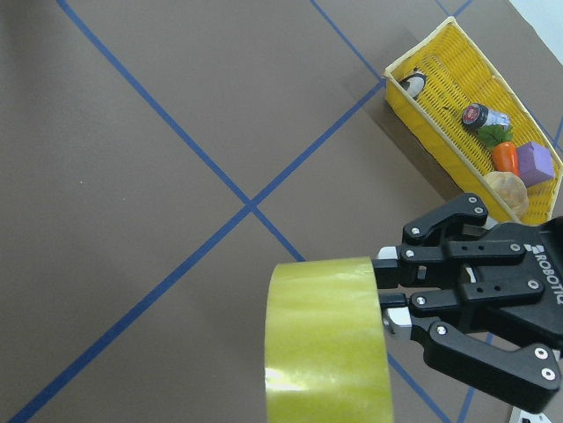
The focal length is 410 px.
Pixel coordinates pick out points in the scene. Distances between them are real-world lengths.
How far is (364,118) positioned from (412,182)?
132 mm

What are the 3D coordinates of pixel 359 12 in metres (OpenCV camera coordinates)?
(0.150, -0.385, 0.786)

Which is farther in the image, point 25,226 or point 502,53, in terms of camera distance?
point 502,53

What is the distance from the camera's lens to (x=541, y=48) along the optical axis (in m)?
1.201

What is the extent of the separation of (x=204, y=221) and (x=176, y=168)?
70 mm

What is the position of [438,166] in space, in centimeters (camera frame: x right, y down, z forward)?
(28.0, -8.2, 72.8)

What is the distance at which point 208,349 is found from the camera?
16.43 inches

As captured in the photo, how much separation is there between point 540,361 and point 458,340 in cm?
3.7

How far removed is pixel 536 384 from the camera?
182 millimetres

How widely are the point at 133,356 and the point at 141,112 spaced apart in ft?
0.888

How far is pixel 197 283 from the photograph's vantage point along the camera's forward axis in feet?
1.433

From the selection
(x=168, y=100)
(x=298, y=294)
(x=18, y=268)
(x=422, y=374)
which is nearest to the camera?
(x=298, y=294)

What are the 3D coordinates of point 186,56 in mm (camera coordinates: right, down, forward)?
(-126, -207, 540)

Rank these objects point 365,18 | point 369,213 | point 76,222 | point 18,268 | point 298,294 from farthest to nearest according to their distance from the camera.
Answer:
1. point 365,18
2. point 369,213
3. point 76,222
4. point 18,268
5. point 298,294

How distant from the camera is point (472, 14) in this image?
104.6 cm

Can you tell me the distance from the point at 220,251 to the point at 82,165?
0.171 metres

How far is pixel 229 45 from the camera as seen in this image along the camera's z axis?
58.7cm

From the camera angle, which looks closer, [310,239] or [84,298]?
[84,298]

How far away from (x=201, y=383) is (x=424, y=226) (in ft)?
0.903

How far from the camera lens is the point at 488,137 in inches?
32.25

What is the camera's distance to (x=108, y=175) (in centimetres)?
43.3

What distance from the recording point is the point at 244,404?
0.414 meters

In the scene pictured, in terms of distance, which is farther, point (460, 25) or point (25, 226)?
point (460, 25)
